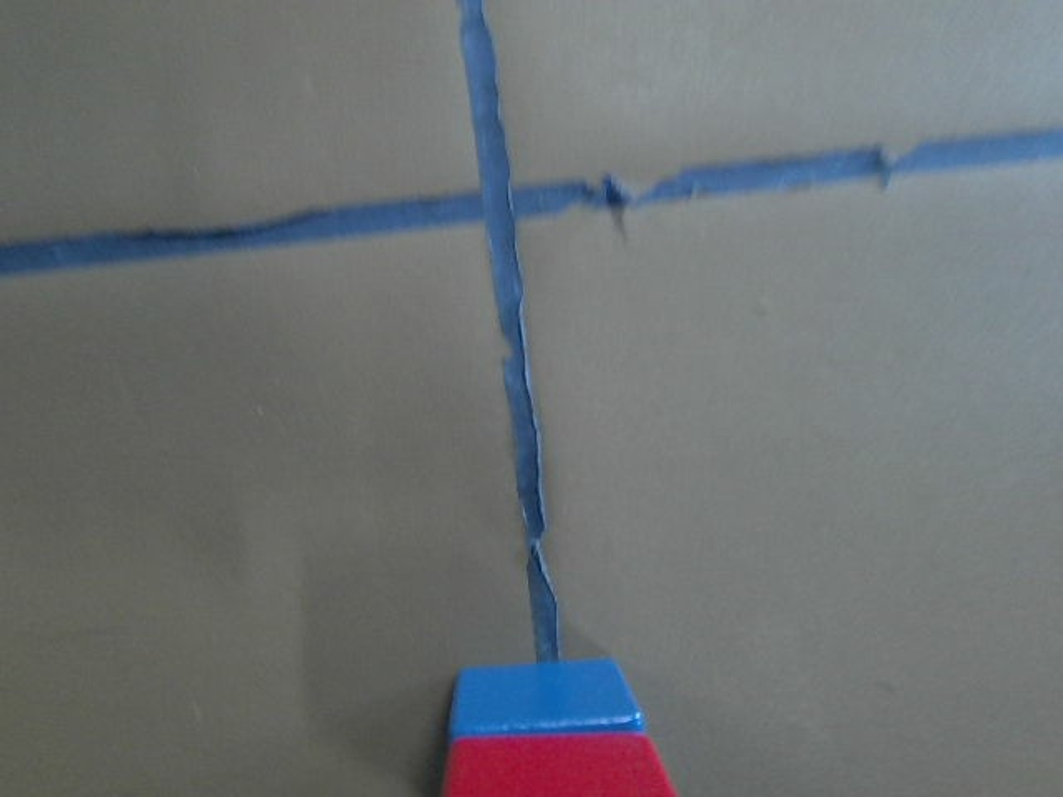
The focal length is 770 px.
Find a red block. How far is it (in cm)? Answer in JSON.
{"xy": [558, 764], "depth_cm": 18.0}
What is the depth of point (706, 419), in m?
0.246
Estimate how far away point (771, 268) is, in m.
0.248
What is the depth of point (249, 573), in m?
0.237
